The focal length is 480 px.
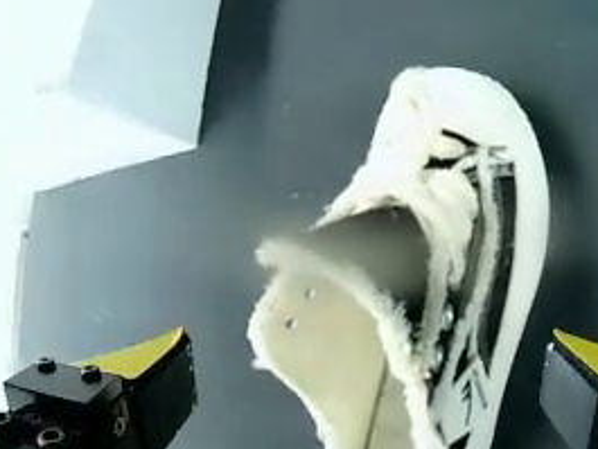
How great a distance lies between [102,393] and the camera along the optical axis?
0.256 feet

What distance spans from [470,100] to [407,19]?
127 mm

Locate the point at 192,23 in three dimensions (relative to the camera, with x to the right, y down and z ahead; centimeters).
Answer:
(-10.8, -19.0, 42.6)

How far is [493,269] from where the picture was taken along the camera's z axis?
20.3 centimetres

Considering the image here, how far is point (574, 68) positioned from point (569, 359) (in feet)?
0.697

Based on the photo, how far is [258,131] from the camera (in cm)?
38.1

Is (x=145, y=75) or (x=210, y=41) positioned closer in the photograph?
(x=145, y=75)

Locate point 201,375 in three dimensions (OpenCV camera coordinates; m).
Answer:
(-0.082, 0.124, 0.373)

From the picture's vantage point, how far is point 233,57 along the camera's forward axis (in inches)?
16.54

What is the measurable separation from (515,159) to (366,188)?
0.075 m

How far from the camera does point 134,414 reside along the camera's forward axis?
8.6 cm

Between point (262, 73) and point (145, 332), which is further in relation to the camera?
point (145, 332)

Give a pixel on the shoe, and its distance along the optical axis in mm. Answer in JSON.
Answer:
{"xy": [416, 294], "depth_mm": 168}

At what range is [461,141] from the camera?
21.5 centimetres

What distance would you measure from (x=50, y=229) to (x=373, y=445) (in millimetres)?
526

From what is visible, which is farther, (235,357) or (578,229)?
(235,357)

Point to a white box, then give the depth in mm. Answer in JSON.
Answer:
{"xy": [156, 12], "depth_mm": 387}

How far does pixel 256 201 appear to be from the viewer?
368 mm

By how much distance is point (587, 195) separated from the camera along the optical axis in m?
0.223
